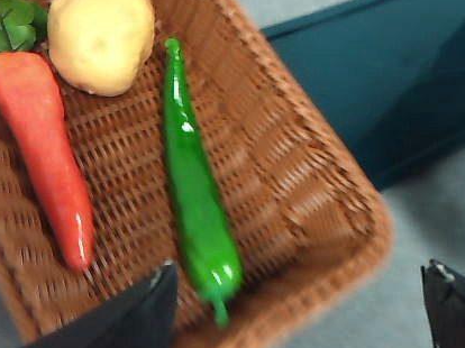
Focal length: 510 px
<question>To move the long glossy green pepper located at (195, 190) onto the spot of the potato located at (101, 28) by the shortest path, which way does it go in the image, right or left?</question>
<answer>Left</answer>
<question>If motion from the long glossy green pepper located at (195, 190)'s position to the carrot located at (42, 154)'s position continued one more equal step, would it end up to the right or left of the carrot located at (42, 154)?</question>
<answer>Left</answer>
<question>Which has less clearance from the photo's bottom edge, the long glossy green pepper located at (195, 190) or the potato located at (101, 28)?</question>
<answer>The long glossy green pepper</answer>
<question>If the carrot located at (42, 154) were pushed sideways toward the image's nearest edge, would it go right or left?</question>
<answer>Left</answer>
